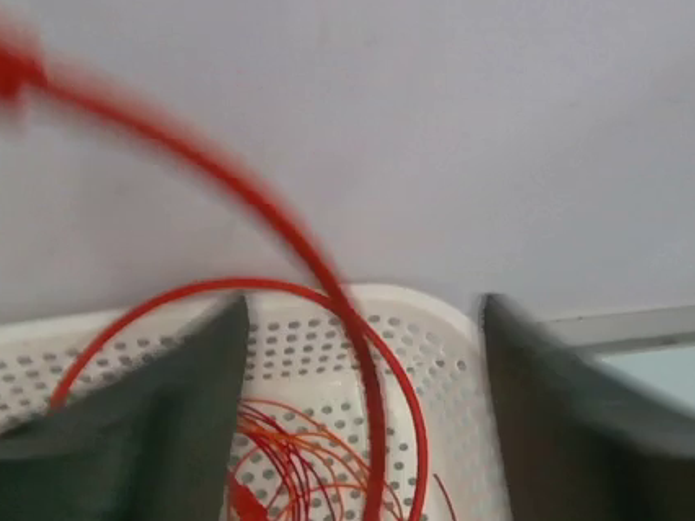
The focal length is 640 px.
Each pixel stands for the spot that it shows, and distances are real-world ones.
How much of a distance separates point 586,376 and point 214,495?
0.068 m

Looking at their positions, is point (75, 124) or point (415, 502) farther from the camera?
point (415, 502)

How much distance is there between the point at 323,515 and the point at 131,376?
29.7 cm

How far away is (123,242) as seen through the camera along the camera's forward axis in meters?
0.293

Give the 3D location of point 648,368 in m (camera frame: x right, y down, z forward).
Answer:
(0.220, 0.079, 0.458)

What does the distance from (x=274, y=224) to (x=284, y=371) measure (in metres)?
0.123

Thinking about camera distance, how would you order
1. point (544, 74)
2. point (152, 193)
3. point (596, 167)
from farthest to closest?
point (596, 167) > point (152, 193) > point (544, 74)

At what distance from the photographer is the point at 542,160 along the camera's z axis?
290 millimetres

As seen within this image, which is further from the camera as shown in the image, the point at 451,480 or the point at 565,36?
the point at 451,480

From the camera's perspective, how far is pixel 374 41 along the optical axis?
0.703ft

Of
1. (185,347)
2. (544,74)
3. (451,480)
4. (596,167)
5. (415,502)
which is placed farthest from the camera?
(451,480)

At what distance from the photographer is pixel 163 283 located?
33.1 cm

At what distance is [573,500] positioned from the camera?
0.082 meters

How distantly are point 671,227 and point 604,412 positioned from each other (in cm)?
33.6

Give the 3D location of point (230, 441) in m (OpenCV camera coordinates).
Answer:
(-0.023, 0.036, 0.130)

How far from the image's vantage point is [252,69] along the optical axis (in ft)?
0.710

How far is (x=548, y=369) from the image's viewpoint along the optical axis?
0.097 meters

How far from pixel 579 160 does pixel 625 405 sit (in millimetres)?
235

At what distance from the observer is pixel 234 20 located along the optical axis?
0.198m

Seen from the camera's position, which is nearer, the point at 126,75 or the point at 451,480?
the point at 126,75

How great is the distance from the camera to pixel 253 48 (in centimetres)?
20.9

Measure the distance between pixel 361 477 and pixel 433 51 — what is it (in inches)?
10.15

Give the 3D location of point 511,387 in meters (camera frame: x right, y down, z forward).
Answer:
(0.030, 0.023, 0.117)
